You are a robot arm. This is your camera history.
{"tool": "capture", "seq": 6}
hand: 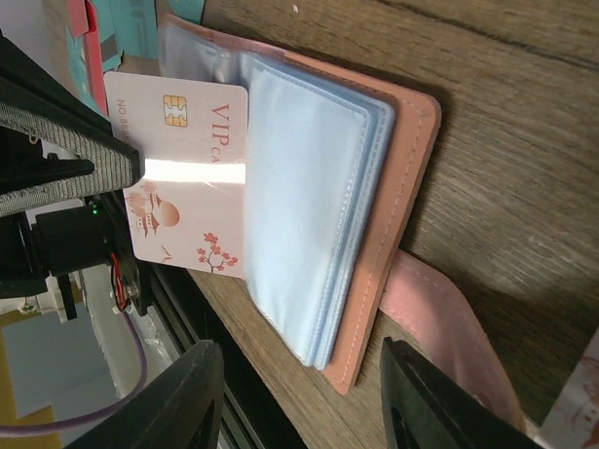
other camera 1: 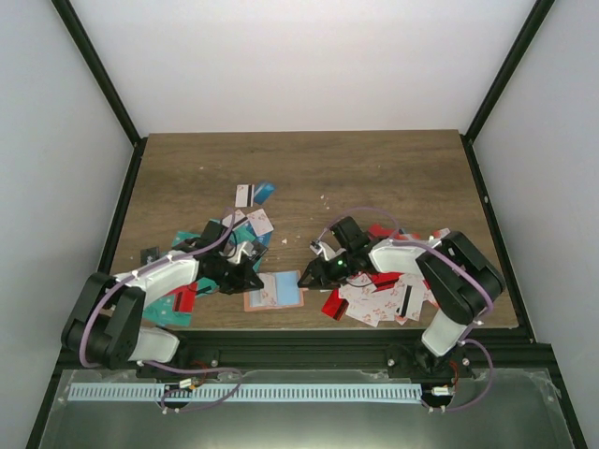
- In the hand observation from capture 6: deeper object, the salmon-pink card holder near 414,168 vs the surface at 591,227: the salmon-pink card holder near 414,168
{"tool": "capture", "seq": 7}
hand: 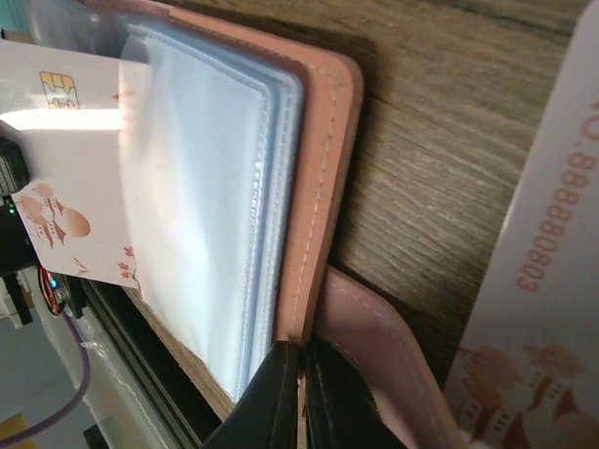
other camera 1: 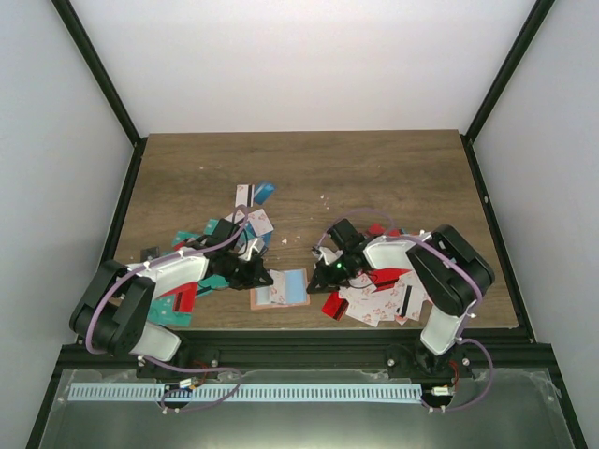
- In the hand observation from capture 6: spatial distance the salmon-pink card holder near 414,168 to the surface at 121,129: 4.5 inches
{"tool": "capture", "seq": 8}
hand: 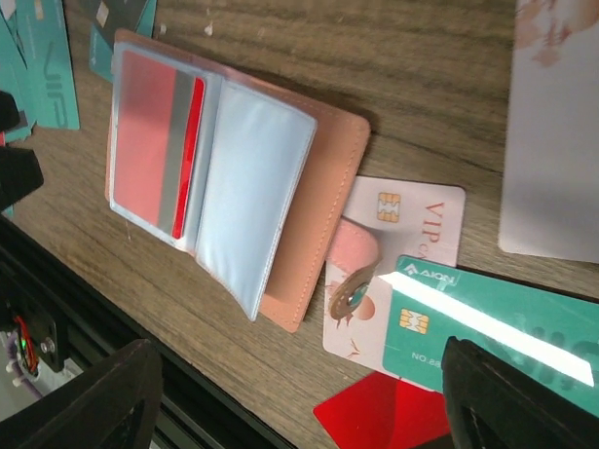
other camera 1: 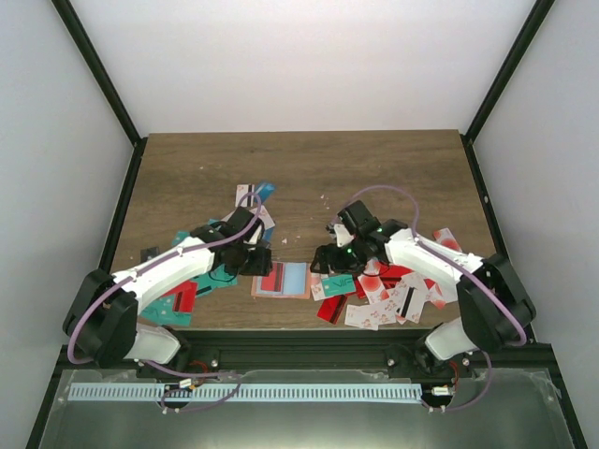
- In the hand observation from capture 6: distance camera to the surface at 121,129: 5.8 inches
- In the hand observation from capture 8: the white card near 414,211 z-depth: 5.7 inches
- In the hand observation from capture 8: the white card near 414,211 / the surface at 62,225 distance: 11.2 inches
